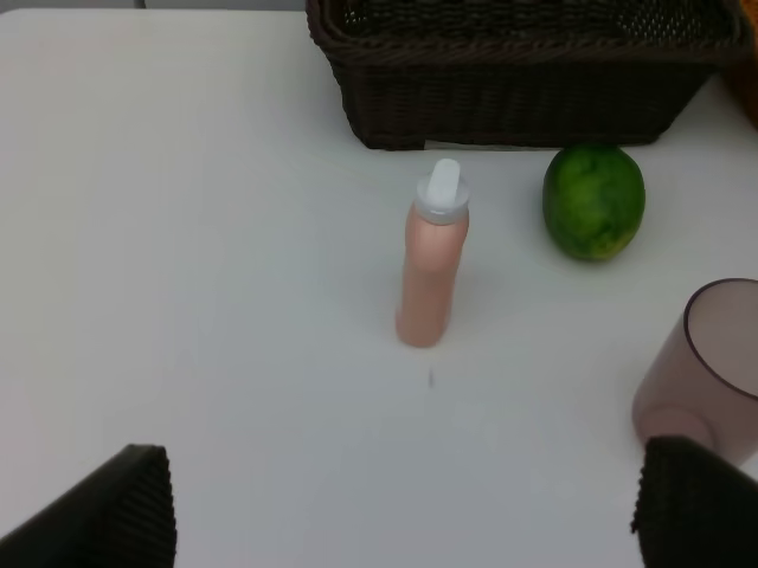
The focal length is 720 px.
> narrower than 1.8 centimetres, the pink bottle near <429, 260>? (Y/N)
N.
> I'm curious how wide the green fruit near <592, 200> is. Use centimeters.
6.2
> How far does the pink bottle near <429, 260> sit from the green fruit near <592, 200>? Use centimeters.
13.5
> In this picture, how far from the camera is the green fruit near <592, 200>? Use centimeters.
44.2
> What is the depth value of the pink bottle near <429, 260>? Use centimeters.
36.7
